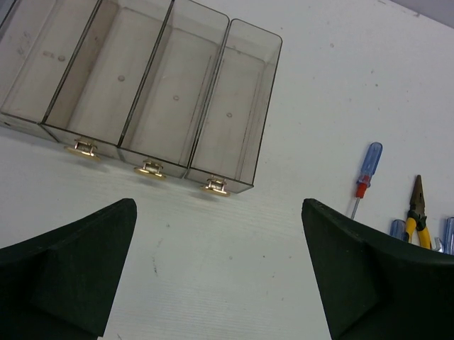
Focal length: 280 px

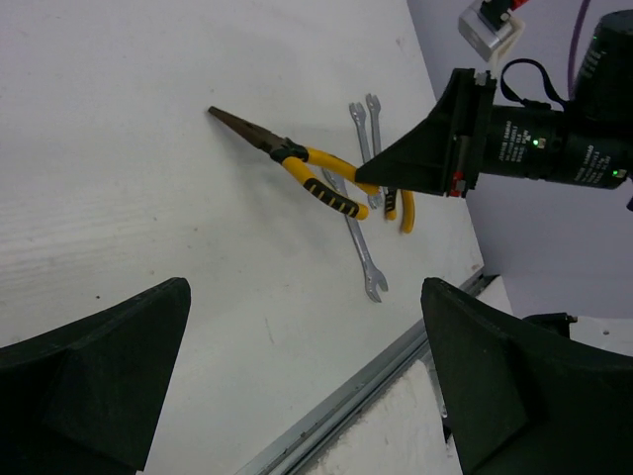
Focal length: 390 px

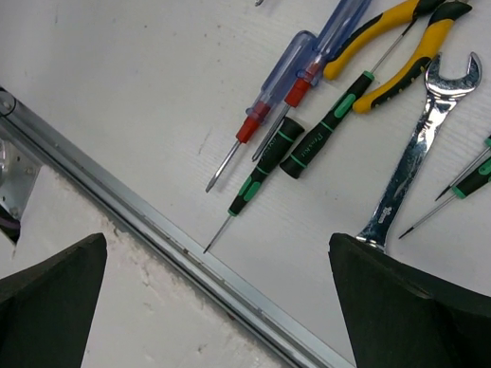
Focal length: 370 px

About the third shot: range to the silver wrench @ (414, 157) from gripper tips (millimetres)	188
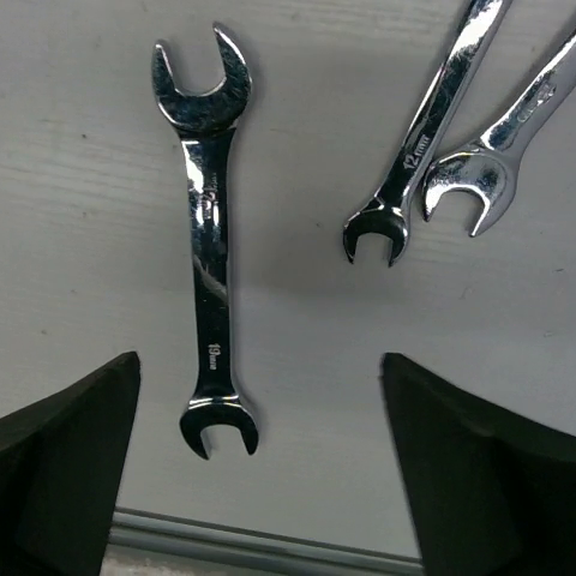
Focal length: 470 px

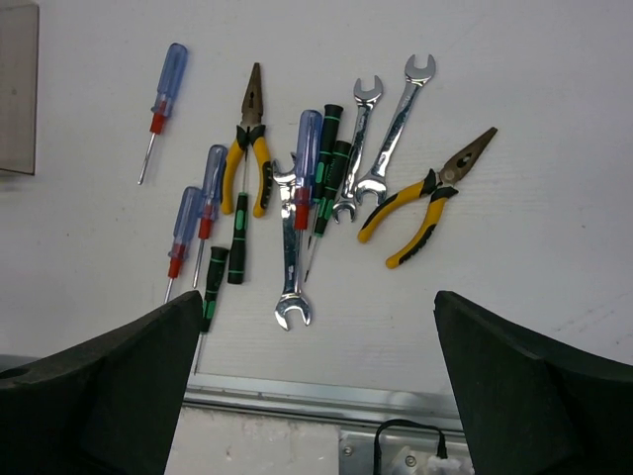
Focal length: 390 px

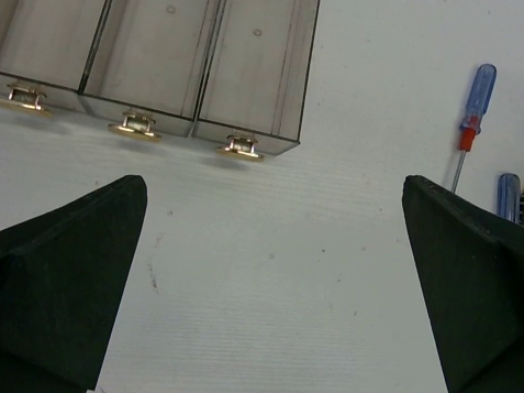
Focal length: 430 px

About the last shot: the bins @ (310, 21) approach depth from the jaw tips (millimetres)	230
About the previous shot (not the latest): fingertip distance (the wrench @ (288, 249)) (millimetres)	256
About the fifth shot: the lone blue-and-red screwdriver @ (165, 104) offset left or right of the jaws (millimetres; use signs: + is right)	-170
